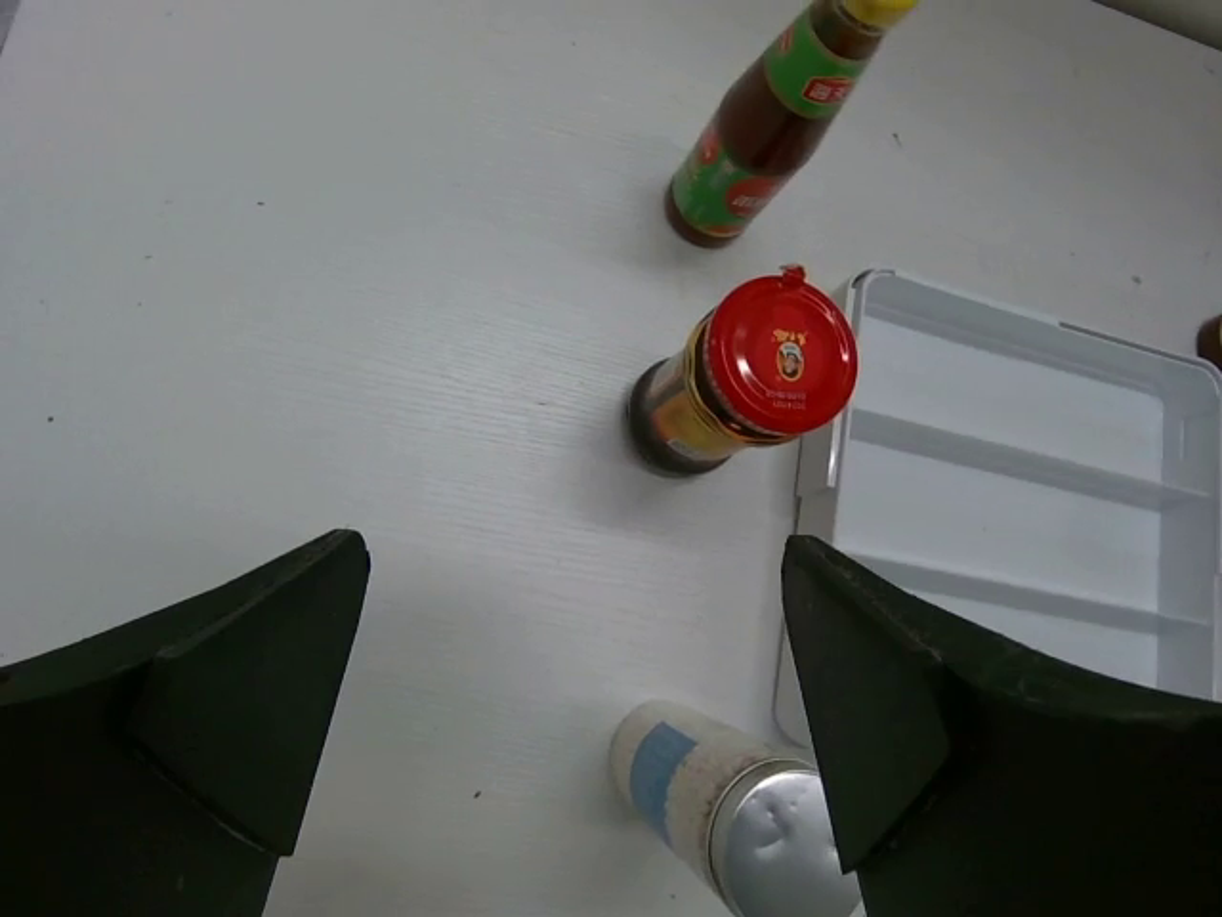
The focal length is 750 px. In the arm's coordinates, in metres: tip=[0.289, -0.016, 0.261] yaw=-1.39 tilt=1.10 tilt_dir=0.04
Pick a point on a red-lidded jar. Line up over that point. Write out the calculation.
Red-lidded jar: pixel (766, 367)
Where the gripper would land: (461, 591)
Offset right in the picture ≈ 0.103 m
Offset up in the picture ≈ 0.084 m
Picture right, in the arm's axes = (cos(yaw), sin(yaw)) = (cos(-1.39), sin(-1.39)) = (0.180, -0.984)
Picture up, in the arm's axes = (-sin(yaw), cos(yaw)) = (0.984, 0.180)
Move = offset right · picture right + offset up · picture up = 0.103 · (0.180, -0.984) + 0.084 · (0.984, 0.180) = (0.101, -0.086) m
New position = tip + move = (0.289, -0.016) + (0.101, -0.086) = (0.390, -0.102) m
Length of the move = √(0.101² + (-0.086)²) = 0.133 m
Lined up already (within 0.02 m)? 0.133 ≥ 0.02, so no
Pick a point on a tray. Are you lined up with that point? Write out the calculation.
Tray: pixel (1016, 467)
Where the gripper would land: (461, 591)
Offset right in the picture ≈ 0.341 m
Offset up in the picture ≈ 0.081 m
Picture right, in the arm's axes = (cos(yaw), sin(yaw)) = (cos(-1.39), sin(-1.39)) = (0.180, -0.984)
Picture up, in the arm's axes = (-sin(yaw), cos(yaw)) = (0.984, 0.180)
Move = offset right · picture right + offset up · picture up = 0.341 · (0.180, -0.984) + 0.081 · (0.984, 0.180) = (0.141, -0.321) m
New position = tip + move = (0.289, -0.016) + (0.141, -0.321) = (0.430, -0.337) m
Length of the move = √(0.141² + (-0.321)²) = 0.351 m
Lined up (within 0.02 m)? 0.351 ≥ 0.02, so no
